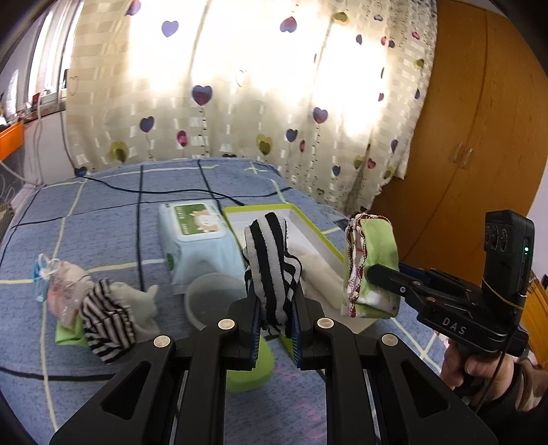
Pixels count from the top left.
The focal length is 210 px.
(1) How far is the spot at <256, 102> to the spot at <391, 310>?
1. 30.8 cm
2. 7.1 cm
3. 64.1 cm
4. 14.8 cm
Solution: 3
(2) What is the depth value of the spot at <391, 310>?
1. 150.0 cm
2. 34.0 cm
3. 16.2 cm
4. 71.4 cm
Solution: 3
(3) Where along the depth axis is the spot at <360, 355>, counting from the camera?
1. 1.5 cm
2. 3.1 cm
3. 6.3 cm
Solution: 3
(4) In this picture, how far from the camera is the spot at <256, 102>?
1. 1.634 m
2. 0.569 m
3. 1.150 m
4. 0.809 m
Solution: 2
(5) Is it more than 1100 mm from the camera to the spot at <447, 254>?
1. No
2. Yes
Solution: 1
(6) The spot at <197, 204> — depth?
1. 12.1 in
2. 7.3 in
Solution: 1
